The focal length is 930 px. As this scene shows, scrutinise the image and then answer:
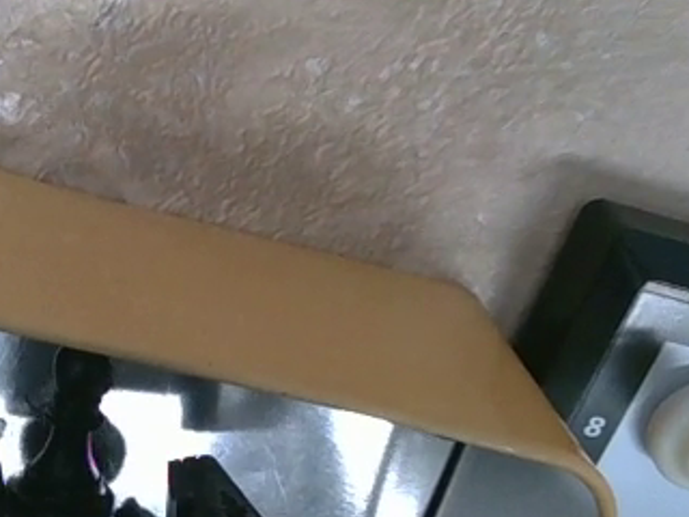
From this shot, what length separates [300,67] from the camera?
5.57 inches

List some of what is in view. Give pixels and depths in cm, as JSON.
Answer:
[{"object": "tan-rimmed tin", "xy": [80, 259], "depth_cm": 11.6}]

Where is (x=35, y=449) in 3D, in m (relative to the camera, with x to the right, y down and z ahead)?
(-0.053, 0.033, 0.152)

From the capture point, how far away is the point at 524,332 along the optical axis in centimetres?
16.1

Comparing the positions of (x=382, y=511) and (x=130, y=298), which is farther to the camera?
(x=382, y=511)

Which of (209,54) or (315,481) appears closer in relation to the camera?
(209,54)

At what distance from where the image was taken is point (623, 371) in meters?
0.149

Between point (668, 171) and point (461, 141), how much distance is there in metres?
0.032

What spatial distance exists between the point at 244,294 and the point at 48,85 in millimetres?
46

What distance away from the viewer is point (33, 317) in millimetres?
98

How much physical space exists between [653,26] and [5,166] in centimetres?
9.8

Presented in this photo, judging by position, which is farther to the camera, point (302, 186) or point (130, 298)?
point (302, 186)

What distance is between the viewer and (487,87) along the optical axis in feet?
0.482

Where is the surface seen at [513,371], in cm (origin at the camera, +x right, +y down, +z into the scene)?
(2.2, 1.5, 13.1)

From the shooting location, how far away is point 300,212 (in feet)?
0.490

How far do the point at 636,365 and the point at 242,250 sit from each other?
6.1 centimetres

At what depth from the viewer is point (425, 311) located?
0.463 feet

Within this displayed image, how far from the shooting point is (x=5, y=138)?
138mm
